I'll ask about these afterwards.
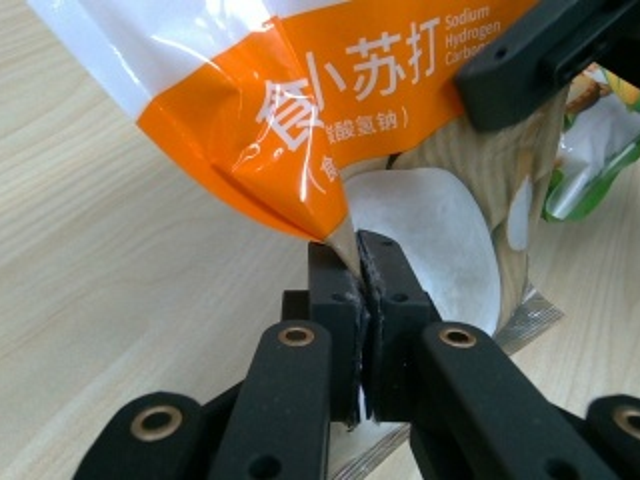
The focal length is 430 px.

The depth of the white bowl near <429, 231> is 107 mm.
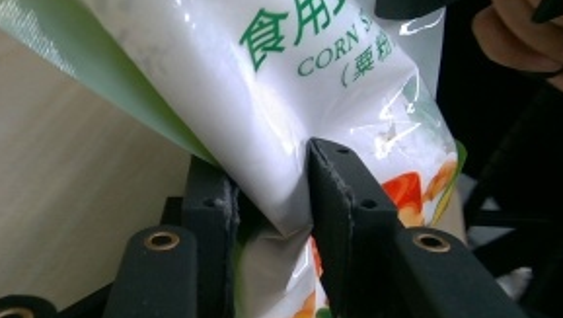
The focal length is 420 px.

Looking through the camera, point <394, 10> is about 120 mm away.
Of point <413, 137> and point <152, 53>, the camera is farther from point <413, 137>.
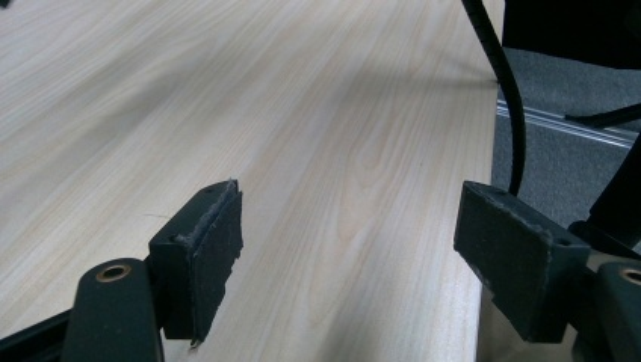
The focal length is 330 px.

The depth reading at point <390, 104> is 234 mm.
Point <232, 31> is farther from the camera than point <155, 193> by 110 mm.
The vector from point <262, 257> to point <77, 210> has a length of 104 mm.
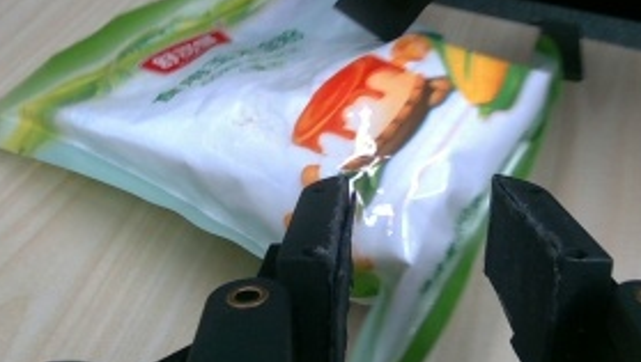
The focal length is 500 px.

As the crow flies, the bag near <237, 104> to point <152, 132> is 28 mm.
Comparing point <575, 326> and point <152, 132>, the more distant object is point <152, 132>.
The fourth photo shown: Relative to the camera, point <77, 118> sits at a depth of 178 mm.
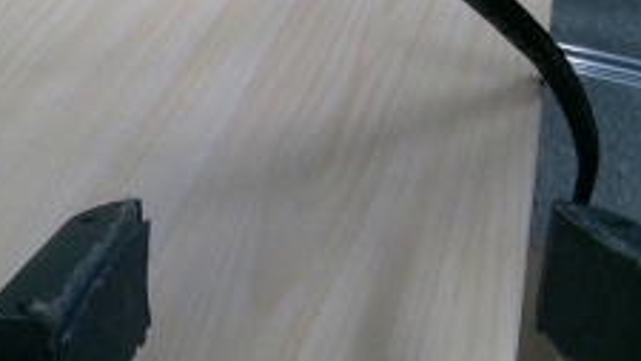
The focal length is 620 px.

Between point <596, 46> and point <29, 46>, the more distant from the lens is point <596, 46>.
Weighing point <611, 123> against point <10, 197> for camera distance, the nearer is point <10, 197>.
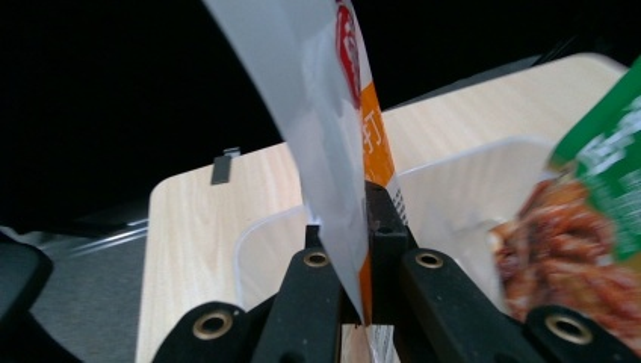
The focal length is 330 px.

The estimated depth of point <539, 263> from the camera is 210 mm.
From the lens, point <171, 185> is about 388 mm away.
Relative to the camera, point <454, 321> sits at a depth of 53 mm.
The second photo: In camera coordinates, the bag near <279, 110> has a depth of 89 mm.
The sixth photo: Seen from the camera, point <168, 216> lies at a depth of 357 mm.
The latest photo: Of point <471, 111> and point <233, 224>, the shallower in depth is point <233, 224>.
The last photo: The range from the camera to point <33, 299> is 273 mm.
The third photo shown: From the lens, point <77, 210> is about 173 mm away.
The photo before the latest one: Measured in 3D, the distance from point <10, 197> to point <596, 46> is 1387 mm.
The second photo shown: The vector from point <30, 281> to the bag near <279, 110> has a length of 88 mm.
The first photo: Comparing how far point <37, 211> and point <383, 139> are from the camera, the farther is point <37, 211>.
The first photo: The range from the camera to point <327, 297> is 79 mm.
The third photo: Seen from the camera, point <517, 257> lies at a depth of 75 mm.
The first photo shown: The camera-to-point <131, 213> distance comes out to 186 mm.
